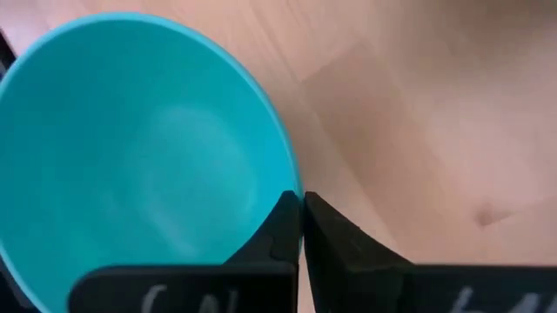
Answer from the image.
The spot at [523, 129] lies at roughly 0.14 meters from the camera.
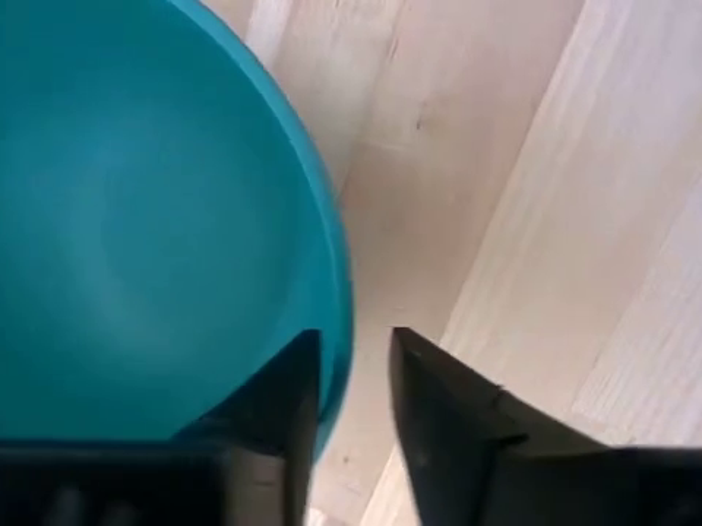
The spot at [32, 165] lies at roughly 0.14 meters from the camera.
